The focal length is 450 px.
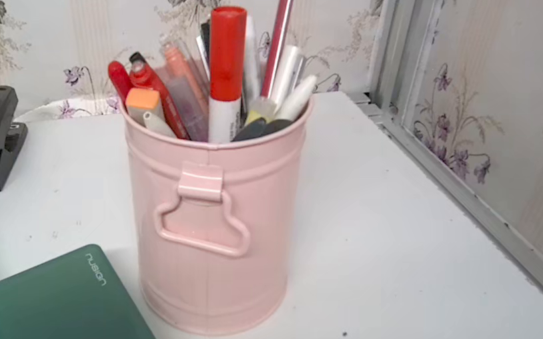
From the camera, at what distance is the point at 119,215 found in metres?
0.312

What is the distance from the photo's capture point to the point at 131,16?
1.464ft

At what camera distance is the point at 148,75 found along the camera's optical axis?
0.209 m

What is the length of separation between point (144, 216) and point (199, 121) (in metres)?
0.055

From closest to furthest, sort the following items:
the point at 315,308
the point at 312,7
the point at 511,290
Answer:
1. the point at 315,308
2. the point at 511,290
3. the point at 312,7

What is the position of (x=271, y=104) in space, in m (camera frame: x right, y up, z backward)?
(-0.002, 0.029, -0.226)

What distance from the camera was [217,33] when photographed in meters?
0.209

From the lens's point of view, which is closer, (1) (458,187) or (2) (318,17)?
(1) (458,187)

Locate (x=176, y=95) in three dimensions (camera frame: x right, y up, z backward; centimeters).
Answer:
(-5.1, 3.6, -23.3)

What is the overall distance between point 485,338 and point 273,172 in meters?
0.149

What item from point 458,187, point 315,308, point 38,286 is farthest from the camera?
point 458,187

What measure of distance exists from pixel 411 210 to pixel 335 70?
236 millimetres

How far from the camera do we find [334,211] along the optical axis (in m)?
0.344

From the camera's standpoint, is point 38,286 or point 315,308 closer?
point 38,286

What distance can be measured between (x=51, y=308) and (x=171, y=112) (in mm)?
113

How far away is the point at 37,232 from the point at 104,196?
5.7cm

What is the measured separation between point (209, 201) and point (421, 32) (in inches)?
14.59

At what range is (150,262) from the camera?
231 mm

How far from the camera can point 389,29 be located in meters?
0.533

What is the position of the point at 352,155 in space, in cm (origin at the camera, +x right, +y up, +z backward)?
(6.4, 1.0, -41.1)

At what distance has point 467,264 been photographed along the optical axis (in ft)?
1.031

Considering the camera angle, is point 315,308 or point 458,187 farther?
point 458,187

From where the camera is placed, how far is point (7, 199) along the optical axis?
12.30 inches
